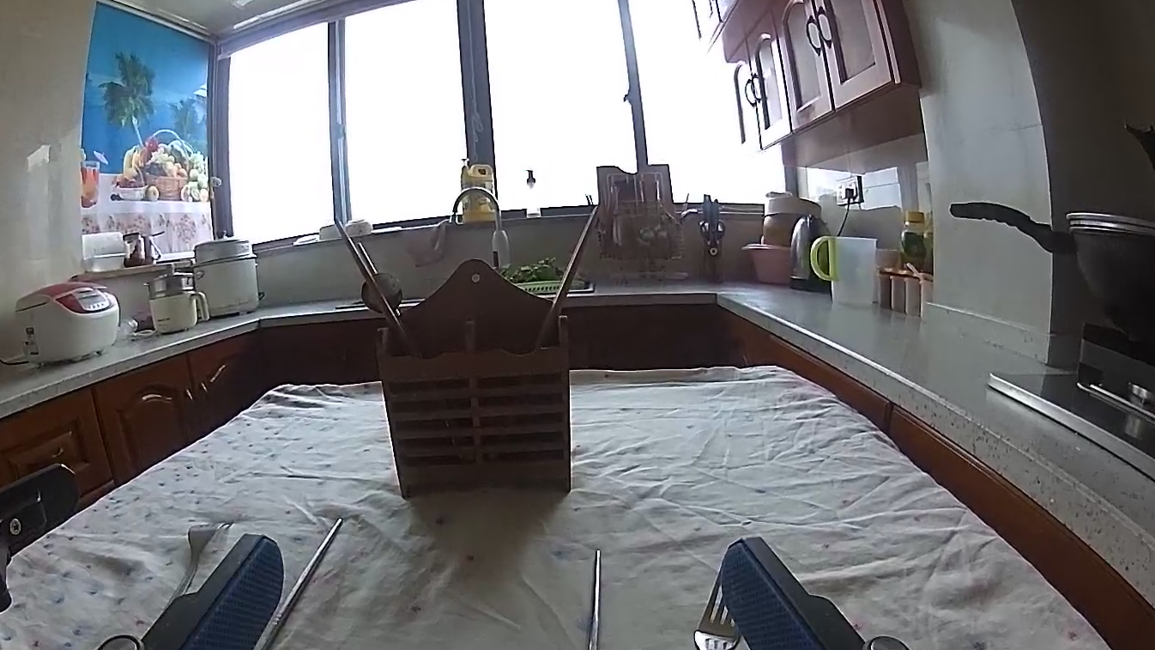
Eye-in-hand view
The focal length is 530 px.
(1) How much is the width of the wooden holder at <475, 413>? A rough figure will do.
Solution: Approx. 6 inches.
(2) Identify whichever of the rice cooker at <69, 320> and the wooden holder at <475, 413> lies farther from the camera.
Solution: The rice cooker.
